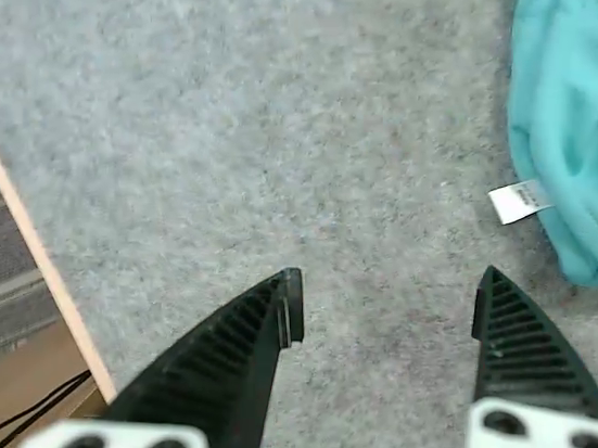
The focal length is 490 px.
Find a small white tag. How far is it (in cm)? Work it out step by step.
Position in the image: (520, 201)
Opposite edges: (513, 184), (527, 216)
Size in the image = sqrt((527 - 513)**2 + (216 - 184)**2) = 35 px
Physical size ~ 1.3 cm
Distance = focal length * physical size / size in the image = 490 * 1.3 / 35 = 18.2 cm
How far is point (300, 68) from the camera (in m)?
0.19
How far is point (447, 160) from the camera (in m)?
0.19
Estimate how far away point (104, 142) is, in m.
0.19
